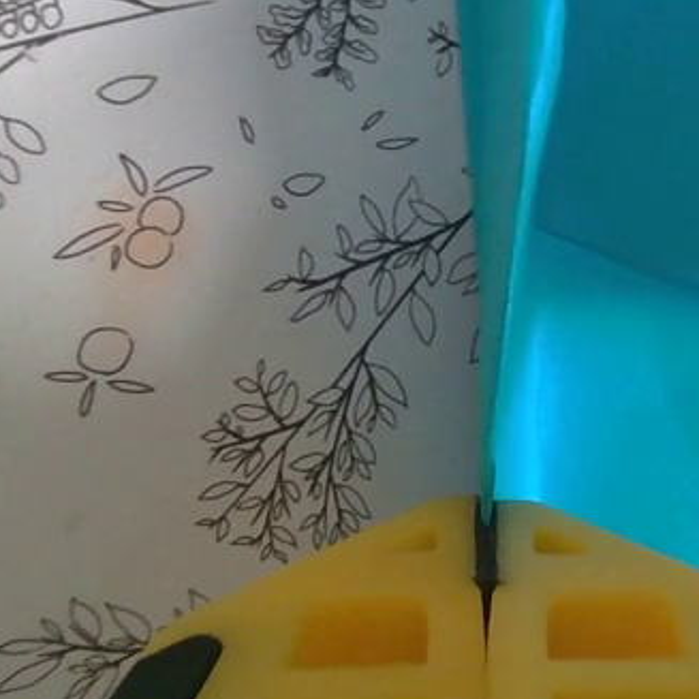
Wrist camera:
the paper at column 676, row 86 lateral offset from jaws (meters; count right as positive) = +0.028
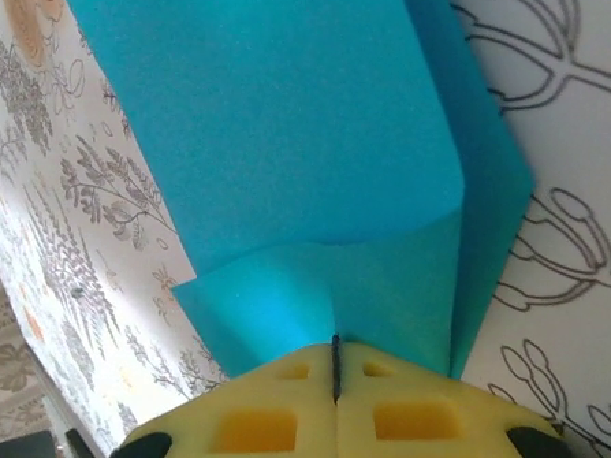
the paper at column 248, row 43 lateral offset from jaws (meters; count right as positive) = -0.014
